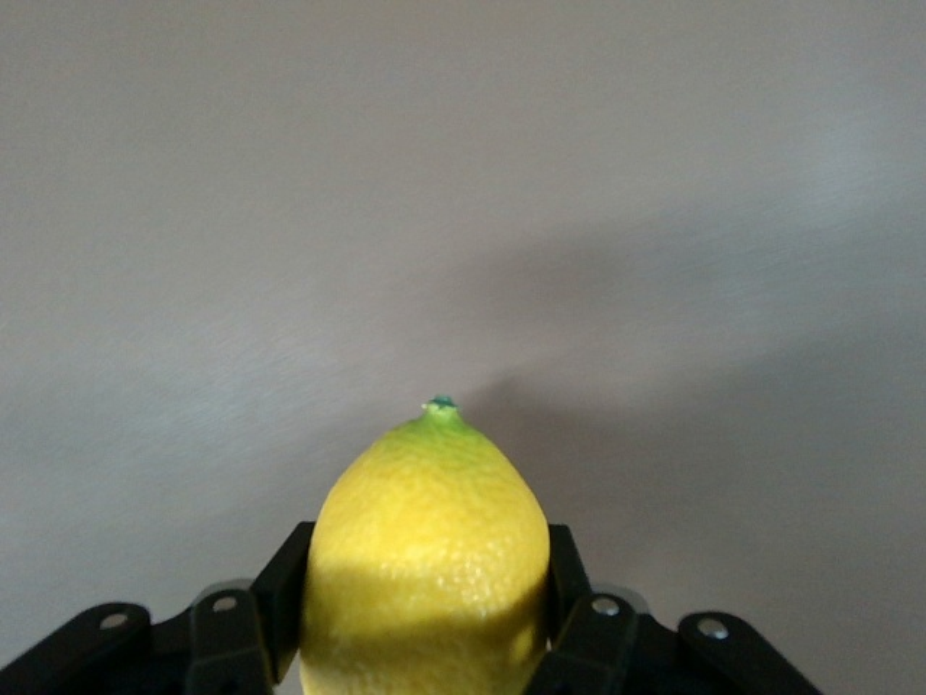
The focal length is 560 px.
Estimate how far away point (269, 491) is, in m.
0.206
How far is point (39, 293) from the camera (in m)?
0.205
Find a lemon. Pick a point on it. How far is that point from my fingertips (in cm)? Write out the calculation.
Where the fingertips would meet: pixel (432, 565), depth: about 16.4 cm
Lemon: pixel (428, 553), depth: about 11.3 cm
Forward = object depth - fingertip depth = 11.3 - 16.4 = -5.1 cm
Right of the fingertips: about 0.3 cm
Down from the fingertips: about -2.2 cm
Total distance = sqrt(forward^2 + right^2 + down^2) = sqrt((-5.1)^2 + 0.3^2 + (-2.2)^2) = 5.6 cm
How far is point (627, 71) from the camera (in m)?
0.198
